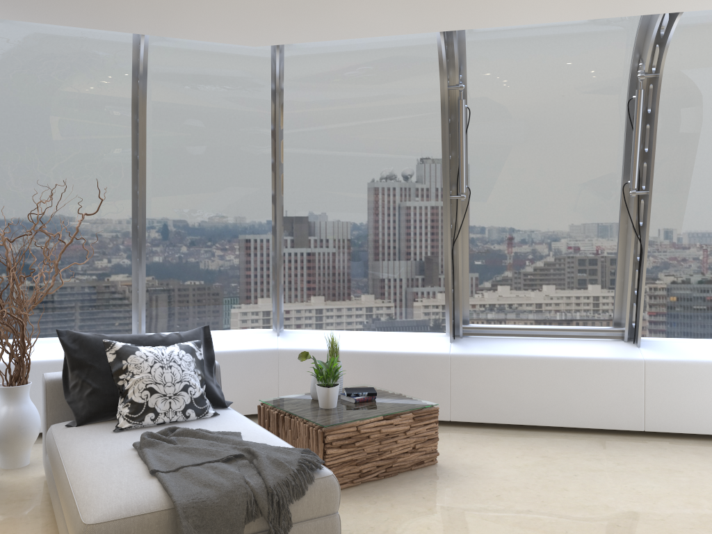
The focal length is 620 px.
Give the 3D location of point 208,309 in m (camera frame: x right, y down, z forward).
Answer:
(-1.39, 0.40, 5.83)

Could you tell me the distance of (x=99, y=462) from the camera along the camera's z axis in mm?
3026

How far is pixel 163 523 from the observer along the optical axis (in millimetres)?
2534

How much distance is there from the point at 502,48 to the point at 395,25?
1.30m

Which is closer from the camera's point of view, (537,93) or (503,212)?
(537,93)

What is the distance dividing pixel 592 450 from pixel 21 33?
522 cm

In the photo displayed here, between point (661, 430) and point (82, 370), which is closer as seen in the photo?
point (82, 370)

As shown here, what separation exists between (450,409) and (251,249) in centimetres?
232

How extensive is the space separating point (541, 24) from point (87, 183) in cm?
382

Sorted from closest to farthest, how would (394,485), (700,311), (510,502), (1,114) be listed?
(510,502), (394,485), (1,114), (700,311)

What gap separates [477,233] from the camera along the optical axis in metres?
5.44

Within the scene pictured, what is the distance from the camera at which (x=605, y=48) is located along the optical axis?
4.68m

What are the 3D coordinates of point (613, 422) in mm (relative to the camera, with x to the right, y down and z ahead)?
(2081, 1256, 4982)

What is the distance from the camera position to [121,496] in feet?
8.57

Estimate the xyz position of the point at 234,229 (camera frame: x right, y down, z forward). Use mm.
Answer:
(-1116, -349, 5674)

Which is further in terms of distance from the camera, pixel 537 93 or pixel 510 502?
pixel 537 93

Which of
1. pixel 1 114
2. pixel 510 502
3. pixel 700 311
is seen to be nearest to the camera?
pixel 510 502

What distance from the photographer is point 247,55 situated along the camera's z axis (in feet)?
16.5

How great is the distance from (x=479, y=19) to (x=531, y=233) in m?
2.13

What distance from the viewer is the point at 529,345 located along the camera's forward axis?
5281mm

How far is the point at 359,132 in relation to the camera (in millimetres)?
5381

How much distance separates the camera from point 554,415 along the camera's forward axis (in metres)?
5.08

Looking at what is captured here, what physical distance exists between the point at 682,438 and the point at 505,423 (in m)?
1.38
